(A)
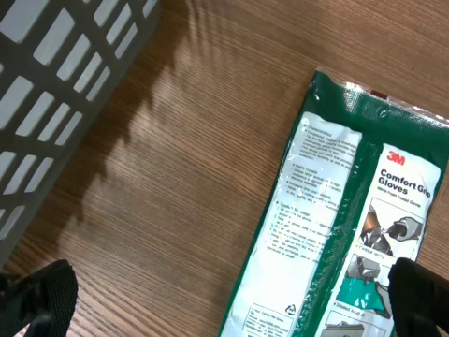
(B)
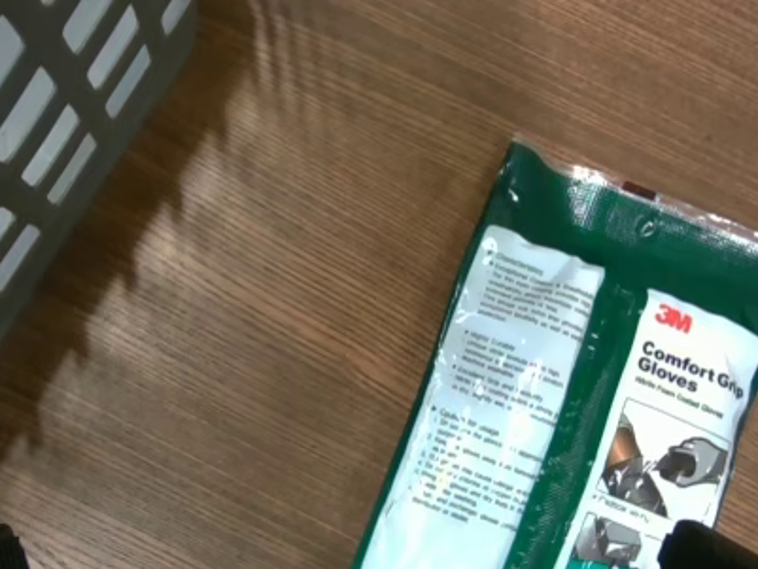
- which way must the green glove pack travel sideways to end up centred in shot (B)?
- Left
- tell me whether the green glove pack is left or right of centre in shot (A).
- Right
